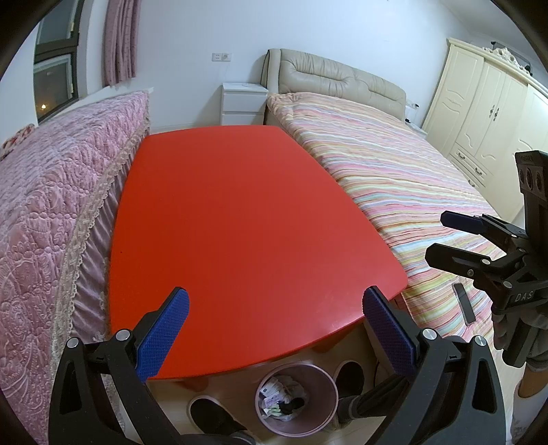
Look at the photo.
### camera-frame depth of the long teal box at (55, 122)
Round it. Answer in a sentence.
No long teal box in view, so I can't say.

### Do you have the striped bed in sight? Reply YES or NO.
YES.

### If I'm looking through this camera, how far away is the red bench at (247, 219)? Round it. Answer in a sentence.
That's 39cm.

